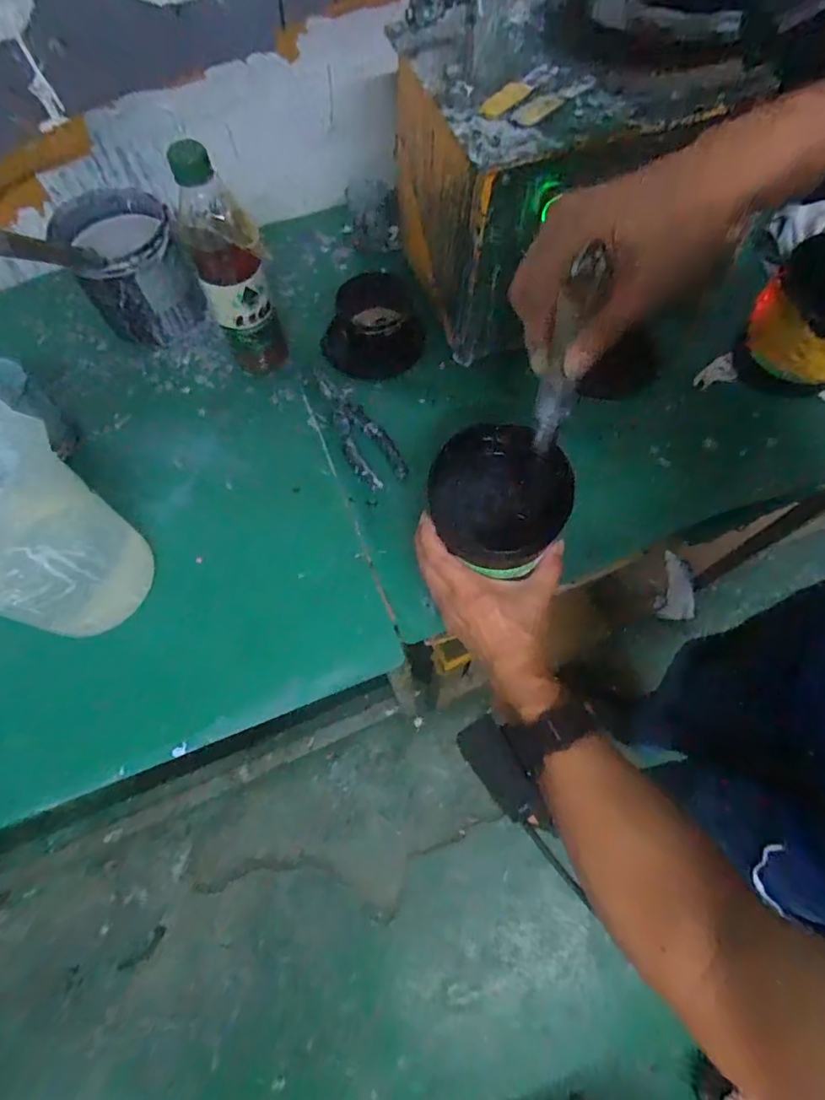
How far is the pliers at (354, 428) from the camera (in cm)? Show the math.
Opposite edges: (313, 370), (381, 490)
True size across the view ≈ 15.6 cm
Size in pixels = √((381 - 313)² + (490 - 370)²) = 138 px
Focal length ≈ 510 px
Depth = focal length · true size / size in pixels = 510 · 15.6 / 138 = 57.7 cm
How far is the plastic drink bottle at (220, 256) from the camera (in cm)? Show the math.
Opposite edges: (180, 139), (273, 370)
True size across the view ≈ 25.3 cm
Size in pixels = √((273 - 180)² + (370 - 139)²) = 249 px
Depth = focal length · true size / size in pixels = 510 · 25.3 / 249 = 51.8 cm
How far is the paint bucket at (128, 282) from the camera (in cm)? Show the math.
Opposite edges: (86, 192), (186, 336)
True size across the view ≈ 20.2 cm
Size in pixels = √((186 - 86)² + (336 - 192)²) = 175 px
Depth = focal length · true size / size in pixels = 510 · 20.2 / 175 = 58.9 cm
